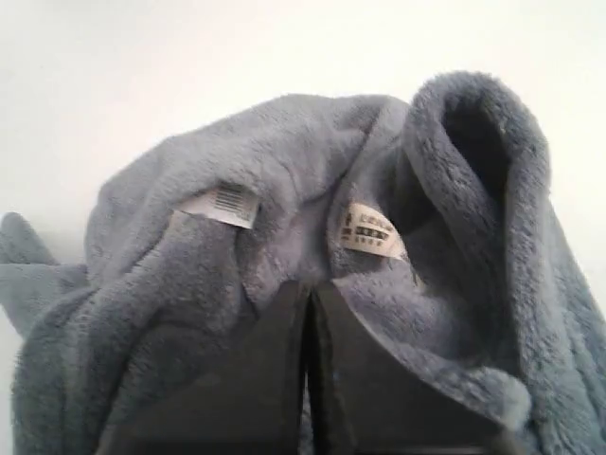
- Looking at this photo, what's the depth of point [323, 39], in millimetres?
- That's 332 mm.
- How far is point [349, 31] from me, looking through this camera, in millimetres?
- Depth: 325 mm.
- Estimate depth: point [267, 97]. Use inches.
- It's roughly 12.9 in from the lens.
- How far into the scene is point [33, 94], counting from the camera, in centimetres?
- Maybe 43.4 cm.
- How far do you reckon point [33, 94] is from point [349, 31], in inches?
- About 11.9 in.
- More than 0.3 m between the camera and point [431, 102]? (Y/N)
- N
